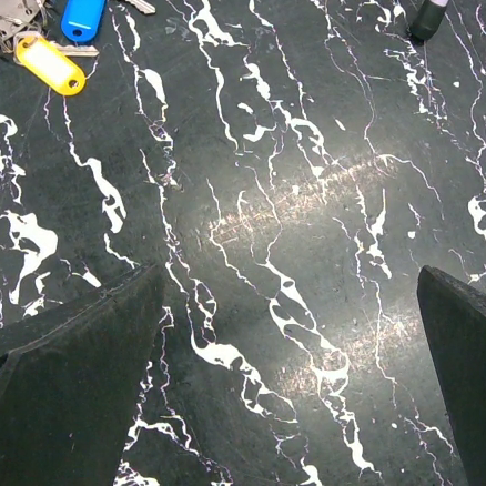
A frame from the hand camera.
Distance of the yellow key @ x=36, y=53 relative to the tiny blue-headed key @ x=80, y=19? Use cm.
Just about 3.7 centimeters.
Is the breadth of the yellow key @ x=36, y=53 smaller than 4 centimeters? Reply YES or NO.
YES
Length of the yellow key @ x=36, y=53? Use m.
It measures roughly 0.051 meters.
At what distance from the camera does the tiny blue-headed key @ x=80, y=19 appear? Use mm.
Looks like 292 millimeters.
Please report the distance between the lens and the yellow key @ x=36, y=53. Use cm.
It's 28.5 centimeters away.
